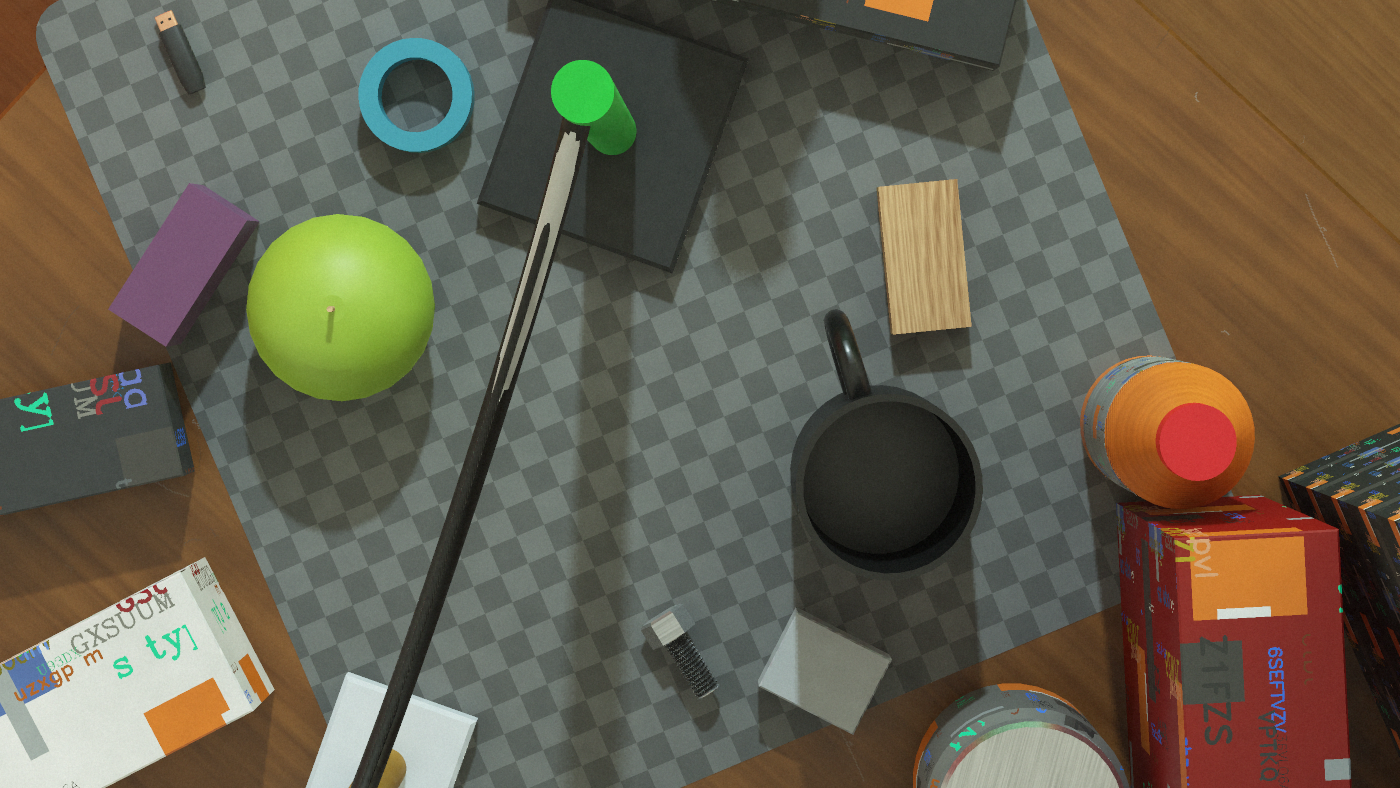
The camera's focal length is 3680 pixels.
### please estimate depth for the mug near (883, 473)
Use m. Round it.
1.6 m

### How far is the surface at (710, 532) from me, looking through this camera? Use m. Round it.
1.6 m

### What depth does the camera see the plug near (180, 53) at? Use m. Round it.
1.6 m

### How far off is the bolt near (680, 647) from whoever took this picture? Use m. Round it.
1.6 m

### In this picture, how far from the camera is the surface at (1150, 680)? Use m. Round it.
1.5 m

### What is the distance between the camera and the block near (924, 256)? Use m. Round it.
1.6 m

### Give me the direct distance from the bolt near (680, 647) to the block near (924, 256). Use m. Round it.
0.2 m

